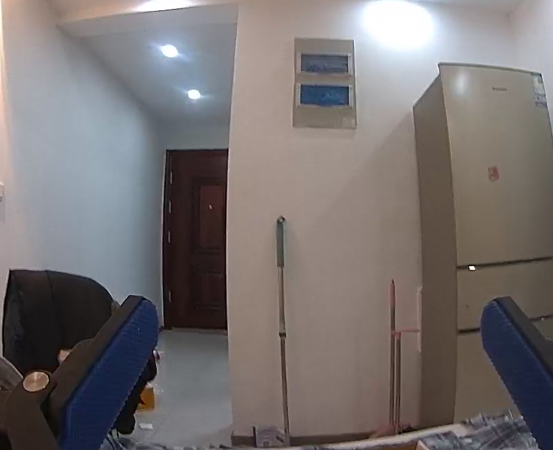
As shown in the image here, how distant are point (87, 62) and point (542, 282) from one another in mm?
3217

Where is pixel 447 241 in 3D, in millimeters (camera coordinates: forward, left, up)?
(1451, -678, -77)

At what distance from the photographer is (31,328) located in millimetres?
1285

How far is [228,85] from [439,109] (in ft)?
7.758

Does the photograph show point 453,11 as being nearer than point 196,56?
Yes

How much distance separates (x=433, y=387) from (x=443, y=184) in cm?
92.8

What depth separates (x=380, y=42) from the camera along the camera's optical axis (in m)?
1.925

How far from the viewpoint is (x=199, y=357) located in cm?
342.3

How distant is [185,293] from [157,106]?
2.167 m

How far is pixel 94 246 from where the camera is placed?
9.530ft

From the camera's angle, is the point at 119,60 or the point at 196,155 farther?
the point at 196,155

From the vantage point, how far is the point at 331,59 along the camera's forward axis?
1.929 metres

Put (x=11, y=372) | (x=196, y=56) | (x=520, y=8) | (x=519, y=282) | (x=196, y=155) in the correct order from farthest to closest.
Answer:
(x=196, y=155), (x=196, y=56), (x=520, y=8), (x=519, y=282), (x=11, y=372)

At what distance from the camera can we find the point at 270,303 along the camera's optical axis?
185.4 centimetres

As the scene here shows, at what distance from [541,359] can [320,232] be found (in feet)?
5.918

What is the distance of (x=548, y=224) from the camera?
4.334 ft

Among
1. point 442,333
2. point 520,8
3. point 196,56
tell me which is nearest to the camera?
point 442,333

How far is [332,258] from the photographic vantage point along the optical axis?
1857 millimetres

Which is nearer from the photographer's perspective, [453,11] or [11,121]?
[11,121]

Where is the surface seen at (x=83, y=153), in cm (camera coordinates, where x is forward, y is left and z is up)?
(269.4, 149.4, 50.5)

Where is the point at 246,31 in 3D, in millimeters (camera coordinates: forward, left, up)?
(1972, 190, 1064)

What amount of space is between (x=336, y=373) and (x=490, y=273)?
88.7cm

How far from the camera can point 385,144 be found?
6.185ft
